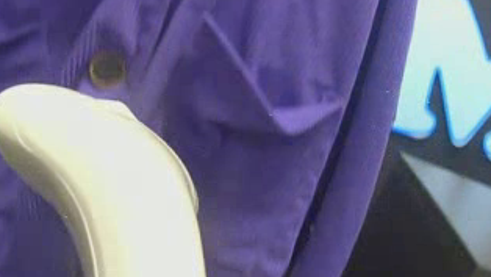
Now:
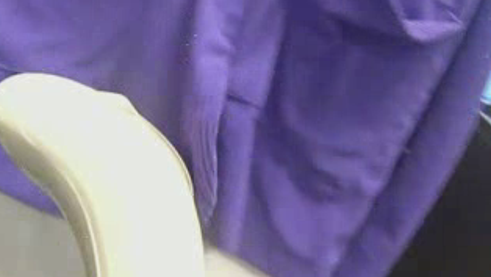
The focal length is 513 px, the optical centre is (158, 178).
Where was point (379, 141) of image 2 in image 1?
[276, 227]
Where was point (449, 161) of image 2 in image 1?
[353, 230]
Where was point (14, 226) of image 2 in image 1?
out of view
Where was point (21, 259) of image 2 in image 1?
out of view
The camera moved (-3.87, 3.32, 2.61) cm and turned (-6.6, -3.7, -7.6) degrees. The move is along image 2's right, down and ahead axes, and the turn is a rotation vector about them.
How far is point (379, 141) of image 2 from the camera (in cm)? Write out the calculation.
Same point in image 1: (276, 227)
Lens distortion: too large to triangulate
Estimated depth: about 27.5 cm
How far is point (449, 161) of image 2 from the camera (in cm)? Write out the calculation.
Same point in image 1: (353, 230)
Lens distortion: too large to triangulate
Estimated depth: about 28.8 cm
